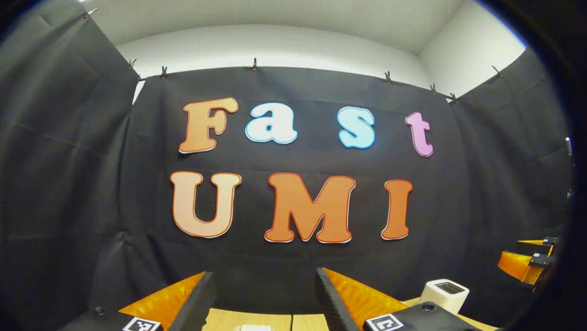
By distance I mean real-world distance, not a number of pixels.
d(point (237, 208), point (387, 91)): 94.4 cm.
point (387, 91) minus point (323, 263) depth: 20.0 cm.
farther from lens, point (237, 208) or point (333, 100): Point (333, 100).
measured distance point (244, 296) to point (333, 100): 105.1 cm.
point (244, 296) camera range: 68.7 cm.
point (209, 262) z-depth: 72.7 cm.
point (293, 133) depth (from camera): 86.7 cm.
